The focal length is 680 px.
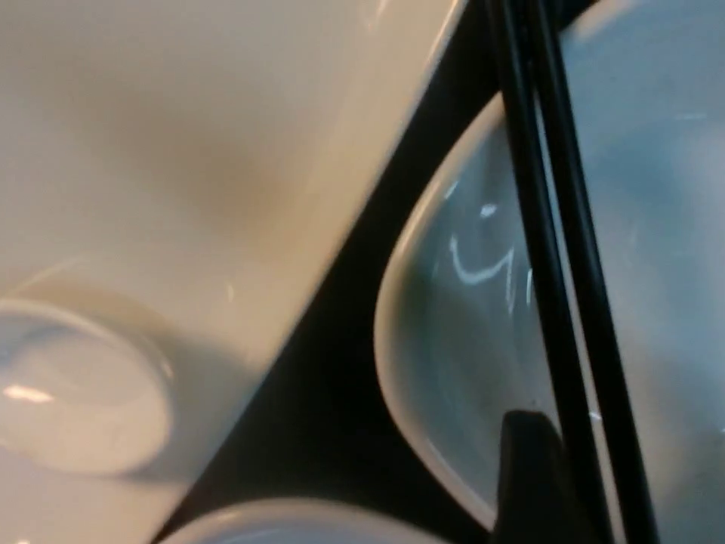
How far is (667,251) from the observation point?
5.81 inches

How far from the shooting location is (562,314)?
12.8 cm

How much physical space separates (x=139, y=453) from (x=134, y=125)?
0.075 meters

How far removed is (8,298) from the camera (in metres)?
0.166

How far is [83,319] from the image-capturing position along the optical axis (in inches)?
6.26

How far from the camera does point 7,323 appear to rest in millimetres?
166

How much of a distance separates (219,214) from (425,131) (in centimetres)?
5.1

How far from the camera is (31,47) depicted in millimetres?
154

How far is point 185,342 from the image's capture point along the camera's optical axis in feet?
0.525

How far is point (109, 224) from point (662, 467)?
0.461 ft

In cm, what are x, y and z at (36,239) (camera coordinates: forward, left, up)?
(16.2, 7.4, 0.7)

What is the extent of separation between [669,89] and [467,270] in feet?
0.182

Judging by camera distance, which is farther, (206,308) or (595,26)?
(206,308)

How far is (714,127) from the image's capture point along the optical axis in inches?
5.47

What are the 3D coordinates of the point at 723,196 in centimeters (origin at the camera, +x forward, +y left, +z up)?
(14.4, -7.8, 1.6)

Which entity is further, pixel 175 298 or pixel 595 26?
pixel 175 298

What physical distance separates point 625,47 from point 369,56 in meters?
0.051

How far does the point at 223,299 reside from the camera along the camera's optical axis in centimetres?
15.6

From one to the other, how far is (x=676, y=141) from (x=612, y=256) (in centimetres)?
2.7

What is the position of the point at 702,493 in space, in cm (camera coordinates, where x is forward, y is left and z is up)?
(15.9, -8.1, -5.3)
